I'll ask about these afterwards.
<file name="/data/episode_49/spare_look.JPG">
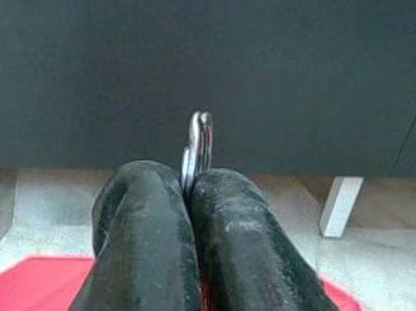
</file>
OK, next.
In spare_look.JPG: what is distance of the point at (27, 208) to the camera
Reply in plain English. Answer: The distance between the lens and the point at (27, 208) is 39.6 inches.
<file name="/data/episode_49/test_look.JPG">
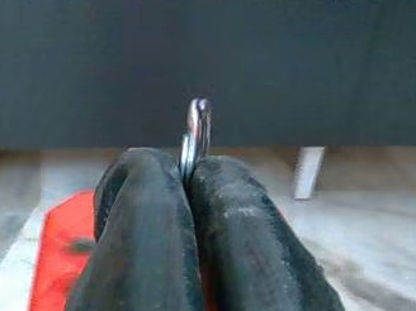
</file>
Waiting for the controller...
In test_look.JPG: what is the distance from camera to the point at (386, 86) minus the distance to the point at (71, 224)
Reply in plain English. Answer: Behind the point at (71, 224), at a greater camera distance, sits the point at (386, 86), by 19.1 inches.
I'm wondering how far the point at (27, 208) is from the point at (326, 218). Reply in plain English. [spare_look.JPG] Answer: Straight-line distance, the point at (326, 218) to the point at (27, 208): 23.6 inches.
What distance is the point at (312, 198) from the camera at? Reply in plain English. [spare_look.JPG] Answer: The depth of the point at (312, 198) is 44.3 inches.
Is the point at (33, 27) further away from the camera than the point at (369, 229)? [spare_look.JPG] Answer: no
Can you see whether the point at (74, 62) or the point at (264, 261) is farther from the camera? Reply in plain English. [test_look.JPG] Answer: Of the point at (74, 62) and the point at (264, 261), the more distant from the viewpoint is the point at (74, 62).
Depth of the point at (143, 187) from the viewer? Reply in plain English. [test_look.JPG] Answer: The distance between the lens and the point at (143, 187) is 2.8 inches.
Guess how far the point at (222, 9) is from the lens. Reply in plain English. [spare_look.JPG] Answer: The estimated depth of the point at (222, 9) from the camera is 26.0 inches.
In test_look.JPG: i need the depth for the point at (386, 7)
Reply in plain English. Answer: Judging by eye, the point at (386, 7) is 36.1 inches from the camera.
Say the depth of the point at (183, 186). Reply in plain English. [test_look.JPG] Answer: In camera coordinates, the point at (183, 186) has a depth of 3.2 inches.
